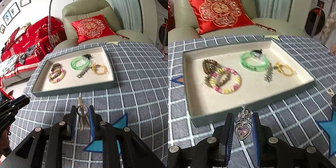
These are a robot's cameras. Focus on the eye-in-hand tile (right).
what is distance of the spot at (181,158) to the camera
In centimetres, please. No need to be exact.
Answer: 6 centimetres
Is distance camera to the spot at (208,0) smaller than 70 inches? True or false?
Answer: true
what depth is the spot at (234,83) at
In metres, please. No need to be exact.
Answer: 0.27 metres
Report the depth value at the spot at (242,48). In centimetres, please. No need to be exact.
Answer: 37 centimetres
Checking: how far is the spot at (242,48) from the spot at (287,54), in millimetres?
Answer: 140 millimetres
